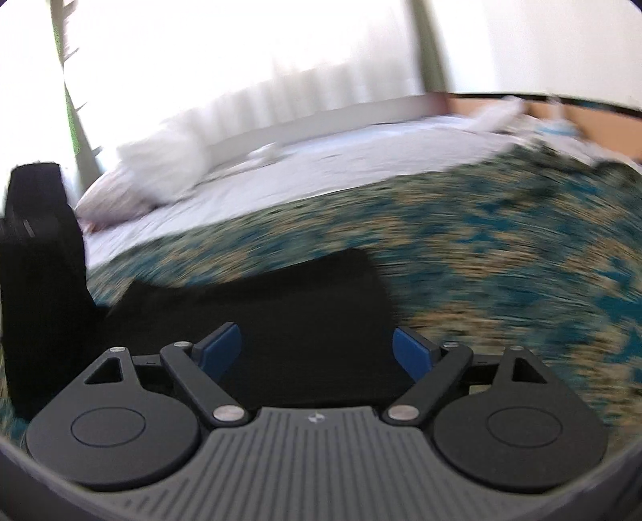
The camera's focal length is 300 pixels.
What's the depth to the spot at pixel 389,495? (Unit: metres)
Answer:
roughly 0.035 m
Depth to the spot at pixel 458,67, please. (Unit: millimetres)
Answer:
roughly 1190 mm
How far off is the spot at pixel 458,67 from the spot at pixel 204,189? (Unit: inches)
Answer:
roughly 53.7 in
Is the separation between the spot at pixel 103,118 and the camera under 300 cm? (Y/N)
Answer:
Y
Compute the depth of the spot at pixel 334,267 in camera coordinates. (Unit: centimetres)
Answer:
roughly 34.0 cm
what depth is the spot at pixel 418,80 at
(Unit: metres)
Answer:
roughly 1.471 m
